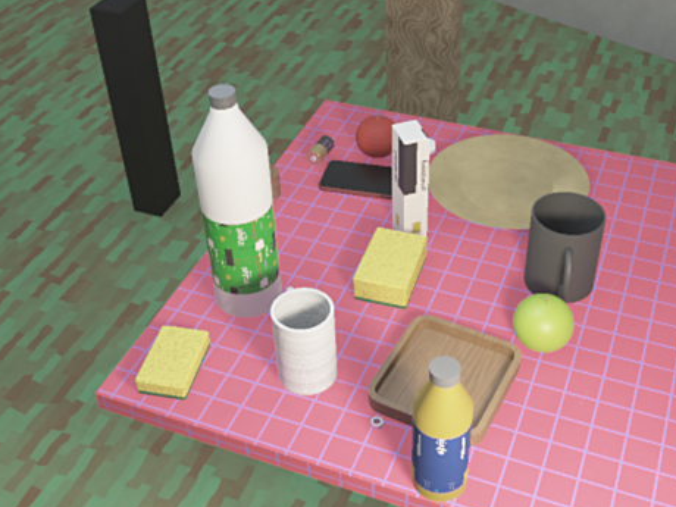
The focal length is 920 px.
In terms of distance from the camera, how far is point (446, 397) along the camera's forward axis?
2.918 feet

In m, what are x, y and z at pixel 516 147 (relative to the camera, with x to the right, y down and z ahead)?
(0.280, -0.166, 1.448)

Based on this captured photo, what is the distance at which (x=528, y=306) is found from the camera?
3.629ft

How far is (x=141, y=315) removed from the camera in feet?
8.382

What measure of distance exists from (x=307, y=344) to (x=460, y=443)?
0.214 m

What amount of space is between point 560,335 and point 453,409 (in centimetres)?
25.6

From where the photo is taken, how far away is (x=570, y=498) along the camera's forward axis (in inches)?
38.35

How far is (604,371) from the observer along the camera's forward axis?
1106 mm

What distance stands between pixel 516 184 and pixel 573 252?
0.888ft

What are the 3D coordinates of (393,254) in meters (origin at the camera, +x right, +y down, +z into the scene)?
(0.073, 0.002, 1.221)

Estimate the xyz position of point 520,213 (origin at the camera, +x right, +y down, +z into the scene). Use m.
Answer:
(0.264, -0.057, 1.331)

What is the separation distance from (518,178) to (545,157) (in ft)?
0.213

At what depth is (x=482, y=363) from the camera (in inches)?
44.01

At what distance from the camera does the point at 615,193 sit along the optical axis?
4.490 feet

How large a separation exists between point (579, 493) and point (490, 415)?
0.125 metres

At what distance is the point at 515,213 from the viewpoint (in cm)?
133.2

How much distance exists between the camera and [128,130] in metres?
2.694
